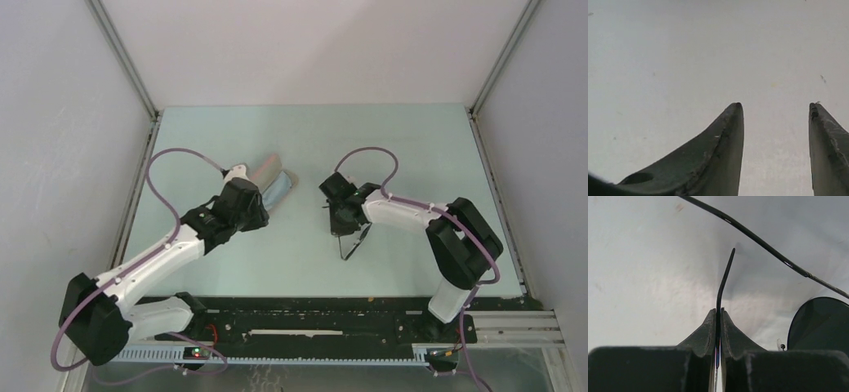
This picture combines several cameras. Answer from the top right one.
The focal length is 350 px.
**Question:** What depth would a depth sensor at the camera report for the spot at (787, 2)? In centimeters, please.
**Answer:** Approximately 25.8 centimetres.

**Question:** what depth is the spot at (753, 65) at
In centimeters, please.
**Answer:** Approximately 26.4 centimetres.

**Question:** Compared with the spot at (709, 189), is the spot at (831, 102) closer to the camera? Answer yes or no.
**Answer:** No.

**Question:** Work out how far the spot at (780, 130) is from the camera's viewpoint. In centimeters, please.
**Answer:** Approximately 27.8 centimetres.

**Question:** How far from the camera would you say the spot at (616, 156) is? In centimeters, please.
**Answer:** Approximately 26.2 centimetres.

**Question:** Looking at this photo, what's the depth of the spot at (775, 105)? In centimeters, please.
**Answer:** Approximately 27.3 centimetres.

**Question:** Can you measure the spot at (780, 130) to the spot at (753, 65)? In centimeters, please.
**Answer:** Approximately 5.8 centimetres.

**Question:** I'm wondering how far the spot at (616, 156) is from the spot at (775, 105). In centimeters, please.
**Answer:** Approximately 12.0 centimetres.

